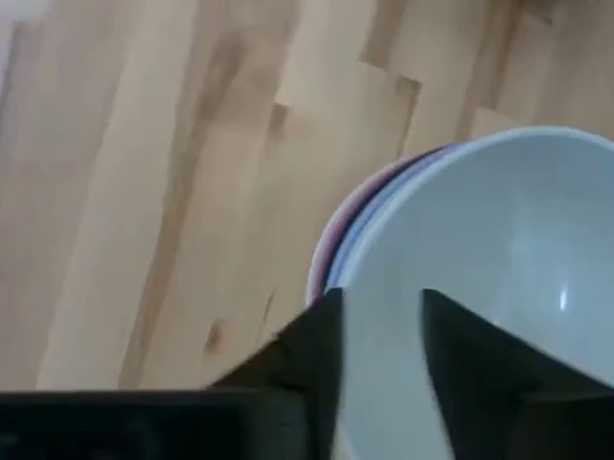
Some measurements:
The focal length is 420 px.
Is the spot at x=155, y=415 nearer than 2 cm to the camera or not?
no
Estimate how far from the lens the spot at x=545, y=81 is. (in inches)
11.1 in
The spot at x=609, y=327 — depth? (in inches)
6.6 in
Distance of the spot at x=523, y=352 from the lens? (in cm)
6.6 cm
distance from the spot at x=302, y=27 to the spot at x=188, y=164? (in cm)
11.1 cm
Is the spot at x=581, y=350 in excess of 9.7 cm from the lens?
yes
